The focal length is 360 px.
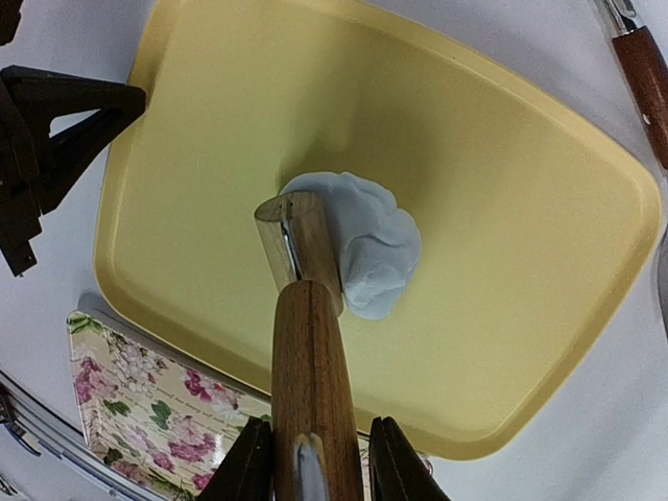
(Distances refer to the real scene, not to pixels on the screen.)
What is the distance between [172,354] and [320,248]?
0.505ft

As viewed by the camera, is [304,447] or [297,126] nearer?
[304,447]

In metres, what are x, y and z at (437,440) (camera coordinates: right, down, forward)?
(0.076, 0.130, 0.216)

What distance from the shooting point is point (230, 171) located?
0.184m

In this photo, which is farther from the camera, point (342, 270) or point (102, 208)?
point (102, 208)

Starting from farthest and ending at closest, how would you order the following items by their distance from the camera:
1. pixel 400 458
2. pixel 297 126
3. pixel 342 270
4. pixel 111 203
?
pixel 111 203 → pixel 297 126 → pixel 342 270 → pixel 400 458

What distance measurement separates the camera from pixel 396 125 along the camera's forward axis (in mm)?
164

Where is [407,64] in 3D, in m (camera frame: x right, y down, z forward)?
(0.039, -0.089, 0.153)

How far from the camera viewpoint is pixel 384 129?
16.5 centimetres

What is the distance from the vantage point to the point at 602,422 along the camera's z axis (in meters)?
0.200

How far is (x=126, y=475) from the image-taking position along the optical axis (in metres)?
0.293

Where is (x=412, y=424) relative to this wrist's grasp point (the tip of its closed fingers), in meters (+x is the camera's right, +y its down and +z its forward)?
(0.055, 0.065, 0.124)

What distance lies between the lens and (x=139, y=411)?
0.856 feet

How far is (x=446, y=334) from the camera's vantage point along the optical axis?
194 mm

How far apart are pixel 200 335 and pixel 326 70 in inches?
6.94

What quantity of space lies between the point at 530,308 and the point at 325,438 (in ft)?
0.514

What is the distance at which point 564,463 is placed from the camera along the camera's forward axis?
21.8 cm

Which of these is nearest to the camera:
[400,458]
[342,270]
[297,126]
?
[400,458]

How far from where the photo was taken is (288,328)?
11.3 centimetres

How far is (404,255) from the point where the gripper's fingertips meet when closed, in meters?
0.080

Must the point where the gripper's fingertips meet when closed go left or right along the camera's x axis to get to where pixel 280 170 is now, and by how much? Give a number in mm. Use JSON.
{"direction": "left", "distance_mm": 26}

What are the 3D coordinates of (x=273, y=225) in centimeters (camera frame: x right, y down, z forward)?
(-2.1, -1.0, 14.3)

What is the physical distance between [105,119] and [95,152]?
0.019 m

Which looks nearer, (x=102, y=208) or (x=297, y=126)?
(x=297, y=126)

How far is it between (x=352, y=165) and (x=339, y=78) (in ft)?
0.143

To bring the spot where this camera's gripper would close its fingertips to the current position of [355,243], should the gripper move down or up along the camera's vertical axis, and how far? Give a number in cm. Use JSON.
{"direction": "up", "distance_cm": 5.4}

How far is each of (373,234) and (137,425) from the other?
0.917 feet
